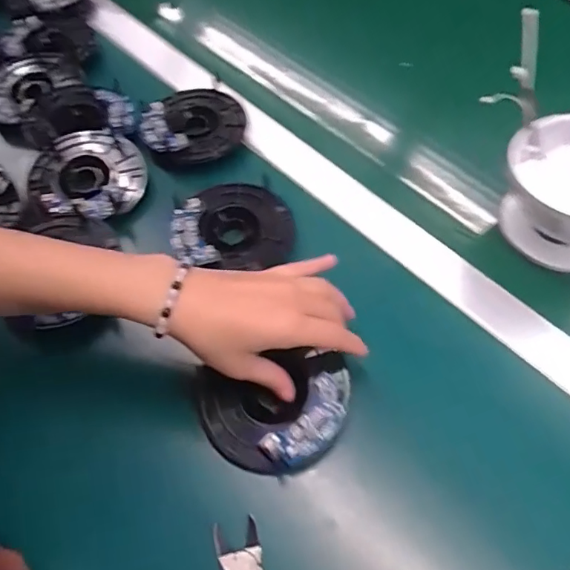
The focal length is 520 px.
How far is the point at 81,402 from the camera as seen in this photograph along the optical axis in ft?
1.282

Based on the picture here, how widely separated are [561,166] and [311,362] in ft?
0.797

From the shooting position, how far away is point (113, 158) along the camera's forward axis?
1.576ft

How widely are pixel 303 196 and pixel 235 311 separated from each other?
0.197 m

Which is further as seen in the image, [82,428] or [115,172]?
[115,172]

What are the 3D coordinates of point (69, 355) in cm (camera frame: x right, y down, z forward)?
(-16.4, 5.4, 40.1)

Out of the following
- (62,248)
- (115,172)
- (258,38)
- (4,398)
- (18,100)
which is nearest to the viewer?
(62,248)

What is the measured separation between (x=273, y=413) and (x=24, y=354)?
0.188 m

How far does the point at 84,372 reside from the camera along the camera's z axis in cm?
40.0

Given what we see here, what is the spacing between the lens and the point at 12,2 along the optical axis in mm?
620

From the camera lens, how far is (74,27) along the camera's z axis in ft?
1.922

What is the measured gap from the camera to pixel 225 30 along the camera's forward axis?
36.92 inches

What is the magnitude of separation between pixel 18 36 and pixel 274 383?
49.1cm

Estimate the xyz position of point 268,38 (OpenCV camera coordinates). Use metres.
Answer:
(-0.032, -0.475, 1.005)

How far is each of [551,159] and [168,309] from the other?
313 millimetres

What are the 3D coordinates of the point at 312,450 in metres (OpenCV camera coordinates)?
(0.018, 0.107, 0.341)

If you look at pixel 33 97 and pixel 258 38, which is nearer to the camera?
pixel 33 97

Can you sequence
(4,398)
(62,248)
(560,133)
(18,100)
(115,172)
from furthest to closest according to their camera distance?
(18,100), (115,172), (560,133), (4,398), (62,248)

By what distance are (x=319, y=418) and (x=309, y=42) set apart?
899mm

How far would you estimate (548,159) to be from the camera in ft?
1.329

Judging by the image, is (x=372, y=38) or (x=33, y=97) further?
(x=372, y=38)

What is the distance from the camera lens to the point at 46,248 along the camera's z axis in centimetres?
32.5

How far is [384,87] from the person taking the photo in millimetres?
1201
